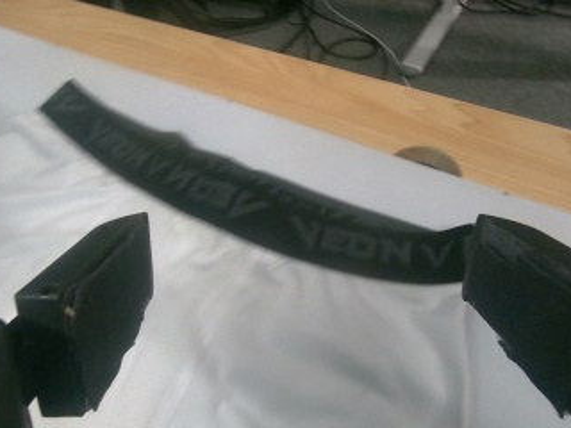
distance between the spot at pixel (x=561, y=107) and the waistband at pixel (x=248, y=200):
125.4 cm
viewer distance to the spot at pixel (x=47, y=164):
26.5 cm
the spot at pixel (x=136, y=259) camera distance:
8.3 cm
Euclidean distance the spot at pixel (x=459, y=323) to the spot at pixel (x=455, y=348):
1.3 cm
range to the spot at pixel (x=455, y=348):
18.4 cm
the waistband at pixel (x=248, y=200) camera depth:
23.1 cm
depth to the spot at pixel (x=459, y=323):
19.1 cm
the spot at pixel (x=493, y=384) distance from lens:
17.6 cm
